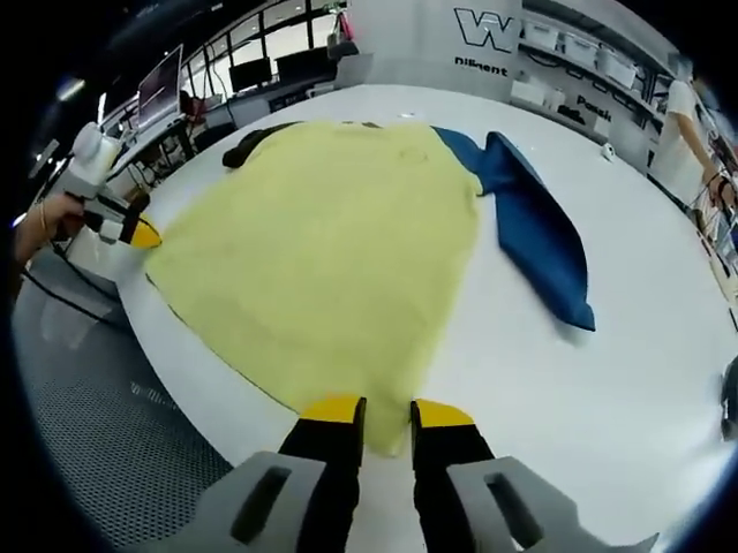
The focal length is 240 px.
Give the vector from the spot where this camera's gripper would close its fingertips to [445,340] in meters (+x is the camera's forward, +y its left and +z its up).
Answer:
(0.014, -0.026, 0.024)

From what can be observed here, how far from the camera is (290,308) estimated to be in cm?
15.4

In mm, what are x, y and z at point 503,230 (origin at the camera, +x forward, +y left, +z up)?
(192, -106, 51)

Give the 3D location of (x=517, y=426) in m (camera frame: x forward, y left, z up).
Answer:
(0.107, -0.076, -0.079)

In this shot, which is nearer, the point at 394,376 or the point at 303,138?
the point at 394,376

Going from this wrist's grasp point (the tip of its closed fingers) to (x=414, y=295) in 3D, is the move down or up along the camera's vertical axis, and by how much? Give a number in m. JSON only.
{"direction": "up", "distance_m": 0.051}

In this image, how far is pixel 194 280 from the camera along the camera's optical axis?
171 millimetres

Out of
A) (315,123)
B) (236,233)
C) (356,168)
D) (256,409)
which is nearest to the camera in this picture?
(256,409)

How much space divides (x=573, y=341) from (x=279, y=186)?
12.69 inches

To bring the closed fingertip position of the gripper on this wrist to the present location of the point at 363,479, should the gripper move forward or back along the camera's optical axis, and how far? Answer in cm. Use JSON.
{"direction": "back", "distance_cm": 3.1}

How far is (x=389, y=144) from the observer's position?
0.960 ft

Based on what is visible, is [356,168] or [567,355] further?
[356,168]

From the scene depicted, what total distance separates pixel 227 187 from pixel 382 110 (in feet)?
1.329

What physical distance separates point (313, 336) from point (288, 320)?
21 millimetres

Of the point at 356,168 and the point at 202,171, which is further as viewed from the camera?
the point at 202,171

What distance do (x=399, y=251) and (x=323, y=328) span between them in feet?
0.262

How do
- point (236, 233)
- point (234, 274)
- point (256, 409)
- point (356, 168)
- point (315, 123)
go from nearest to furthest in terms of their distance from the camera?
point (256, 409) < point (234, 274) < point (236, 233) < point (356, 168) < point (315, 123)

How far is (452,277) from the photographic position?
16.8 centimetres

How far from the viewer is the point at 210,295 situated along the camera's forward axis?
0.530 feet

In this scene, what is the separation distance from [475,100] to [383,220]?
0.832 m

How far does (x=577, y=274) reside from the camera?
0.161 m

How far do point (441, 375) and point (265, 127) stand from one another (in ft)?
2.113

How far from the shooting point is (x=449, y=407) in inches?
3.80

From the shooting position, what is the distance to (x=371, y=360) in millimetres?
135

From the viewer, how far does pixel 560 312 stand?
14.4cm

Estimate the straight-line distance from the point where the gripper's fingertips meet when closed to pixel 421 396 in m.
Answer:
0.011

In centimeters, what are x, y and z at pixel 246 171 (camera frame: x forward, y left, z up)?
(28.3, 20.0, 17.2)
